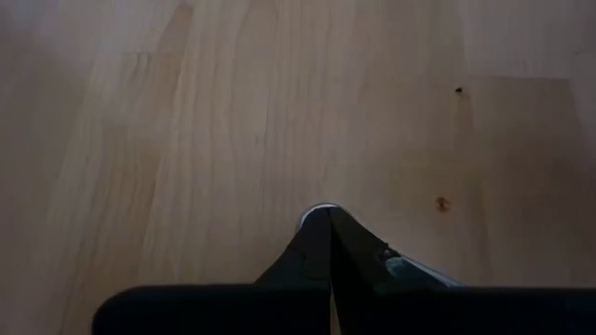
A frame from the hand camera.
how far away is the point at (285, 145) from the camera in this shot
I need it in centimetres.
About 12.4 centimetres from the camera.
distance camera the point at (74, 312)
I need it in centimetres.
Maybe 10.8 centimetres.
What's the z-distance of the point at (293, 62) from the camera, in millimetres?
136 millimetres from the camera.
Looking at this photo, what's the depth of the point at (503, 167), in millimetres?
That's 118 millimetres.
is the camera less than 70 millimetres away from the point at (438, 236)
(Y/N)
N.
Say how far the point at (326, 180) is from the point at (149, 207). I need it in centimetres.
Estimated: 7.1 centimetres.
